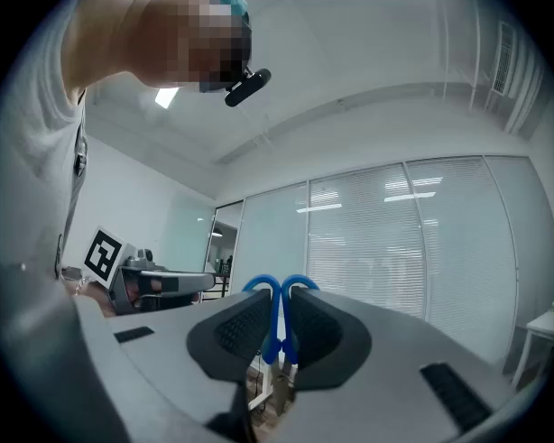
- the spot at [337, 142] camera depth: 1520 millimetres
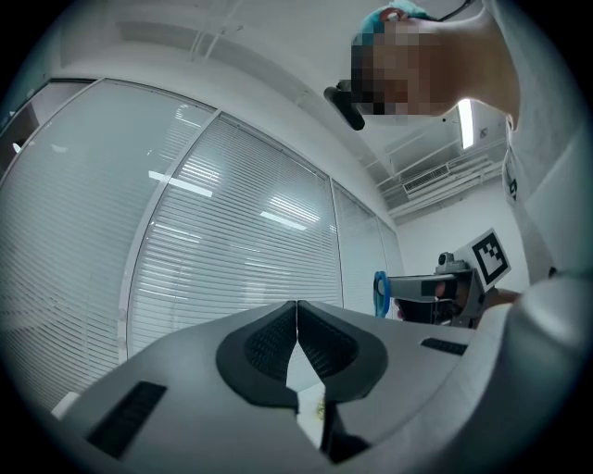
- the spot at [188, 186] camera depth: 498 millimetres
